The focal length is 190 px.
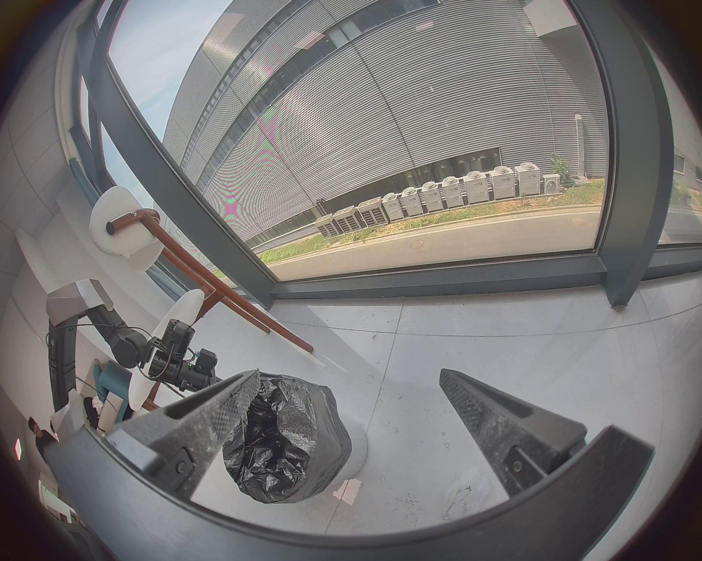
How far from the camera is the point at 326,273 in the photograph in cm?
88.7

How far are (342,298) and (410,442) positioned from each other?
57.9cm

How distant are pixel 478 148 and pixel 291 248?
769 mm

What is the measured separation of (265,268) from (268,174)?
607 millimetres

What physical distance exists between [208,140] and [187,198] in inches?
13.66

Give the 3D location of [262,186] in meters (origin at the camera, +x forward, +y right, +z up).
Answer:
(0.601, -0.314, 0.341)

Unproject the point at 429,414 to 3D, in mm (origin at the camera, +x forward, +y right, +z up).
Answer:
(367, 185, -310)

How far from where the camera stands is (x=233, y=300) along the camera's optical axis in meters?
0.495

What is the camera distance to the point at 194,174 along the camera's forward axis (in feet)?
2.146

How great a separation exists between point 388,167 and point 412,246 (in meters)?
0.265

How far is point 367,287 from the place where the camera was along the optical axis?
70.6cm

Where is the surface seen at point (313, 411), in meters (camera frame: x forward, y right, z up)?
(0.270, -0.059, -0.211)

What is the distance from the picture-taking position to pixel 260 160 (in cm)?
51.4

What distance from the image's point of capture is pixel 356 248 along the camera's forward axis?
0.692m

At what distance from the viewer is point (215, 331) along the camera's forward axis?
1300 mm

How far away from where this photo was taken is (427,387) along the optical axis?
41.5 centimetres

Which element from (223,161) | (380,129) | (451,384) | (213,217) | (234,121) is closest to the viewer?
(451,384)

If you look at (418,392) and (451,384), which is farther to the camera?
(418,392)

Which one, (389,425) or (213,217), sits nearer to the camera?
(389,425)

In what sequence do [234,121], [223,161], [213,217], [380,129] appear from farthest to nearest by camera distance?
[213,217]
[223,161]
[234,121]
[380,129]

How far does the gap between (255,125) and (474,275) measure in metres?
0.779

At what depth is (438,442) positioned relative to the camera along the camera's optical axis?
313mm
